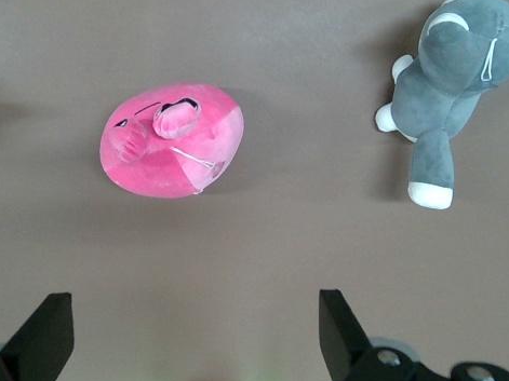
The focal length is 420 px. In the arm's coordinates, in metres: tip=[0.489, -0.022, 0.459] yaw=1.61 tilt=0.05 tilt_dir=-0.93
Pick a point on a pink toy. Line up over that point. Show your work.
Pink toy: at (173, 138)
Going straight down, the gripper lands at: (223, 154)
Offset right in the image ≈ -0.051 m
Offset up in the image ≈ 0.028 m
Image right, in the arm's axes = (cos(yaw), sin(yaw)) = (cos(1.61), sin(1.61)) = (-0.039, 0.999)
Image up, in the arm's axes = (-sin(yaw), cos(yaw)) = (-0.999, -0.039)
Move = offset right × image right + offset up × image up = -0.051 × (-0.039, 0.999) + 0.028 × (-0.999, -0.039) = (-0.026, -0.052) m
Goal = tip + move = (0.489, -0.022) + (-0.026, -0.052) = (0.463, -0.074) m
Distance to move = √((-0.026)² + (-0.052)²) = 0.058 m
Already lined up (within 0.02 m)? 0.058 ≥ 0.02, so no
